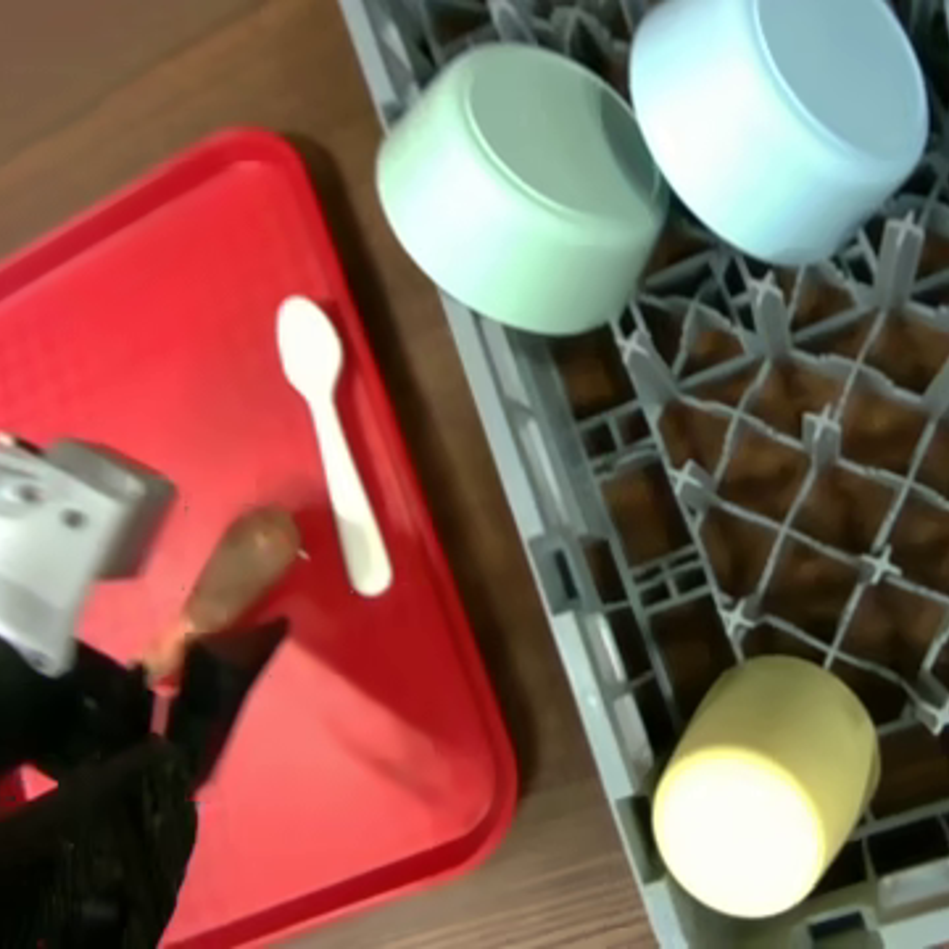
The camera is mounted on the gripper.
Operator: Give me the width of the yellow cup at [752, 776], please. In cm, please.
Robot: 6.5 centimeters
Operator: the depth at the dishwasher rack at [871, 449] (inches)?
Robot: 14.7 inches
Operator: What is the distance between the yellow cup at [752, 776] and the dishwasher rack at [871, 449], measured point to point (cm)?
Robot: 16.0 centimeters
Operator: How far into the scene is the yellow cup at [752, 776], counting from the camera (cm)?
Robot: 27.7 centimeters
